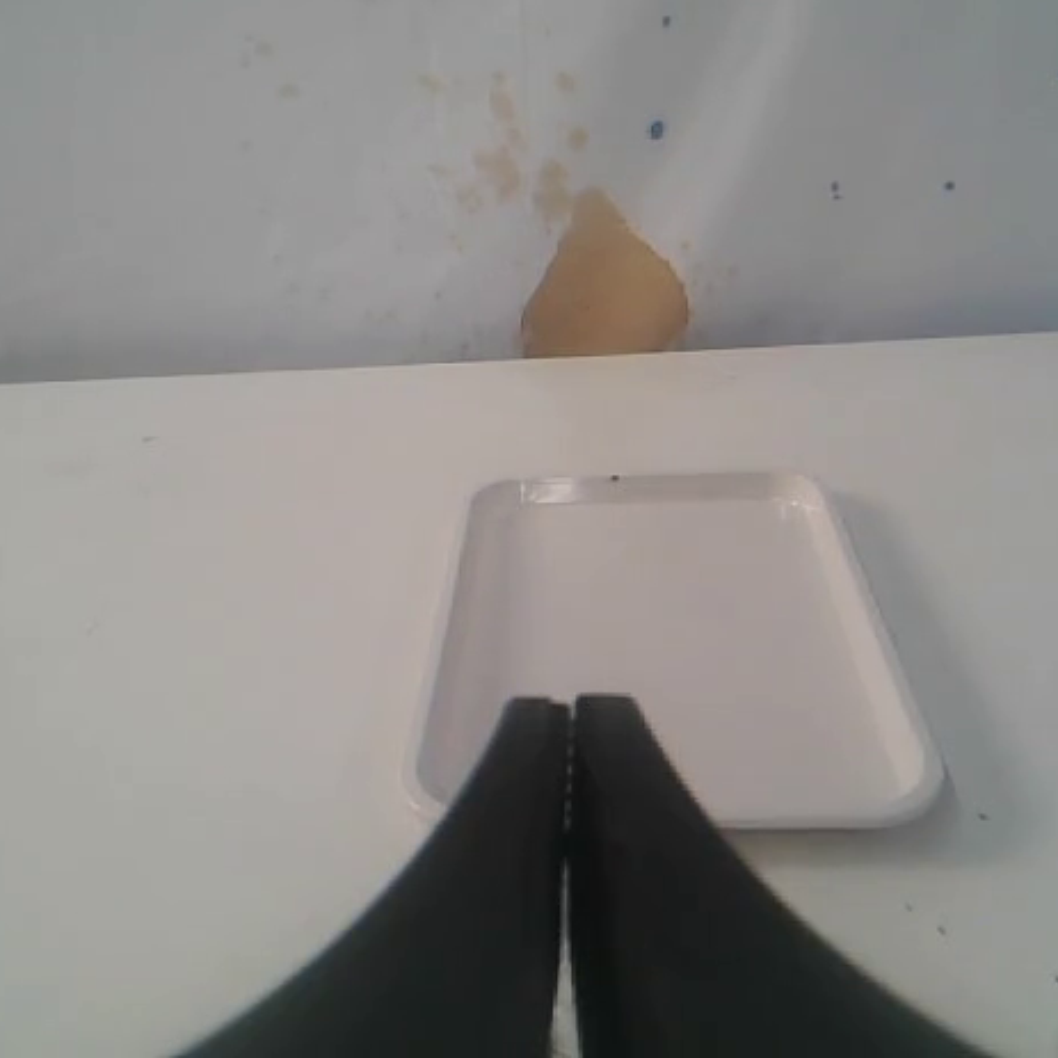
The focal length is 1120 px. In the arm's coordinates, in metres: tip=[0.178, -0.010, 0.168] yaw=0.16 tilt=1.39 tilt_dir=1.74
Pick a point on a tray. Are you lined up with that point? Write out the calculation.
Tray: pixel (828, 650)
Spot straight below the gripper: below the image
Offset right in the image ≈ 0.099 m
Offset up in the image ≈ 0.254 m
Image right, in the arm's axes = (cos(yaw), sin(yaw)) = (cos(0.16), sin(0.16)) = (0.987, 0.159)
Image up, in the arm's axes = (-sin(yaw), cos(yaw)) = (-0.159, 0.987)
Move = offset right × image right + offset up × image up = 0.099 × (0.987, 0.159) + 0.254 × (-0.159, 0.987) = (0.057, 0.266) m
New position = tip + move = (0.178, -0.010) + (0.057, 0.266) = (0.235, 0.256) m
Length of the move = √(0.057² + 0.266²) = 0.272 m
Lined up (within 0.02 m)? 0.272 ≥ 0.02, so no
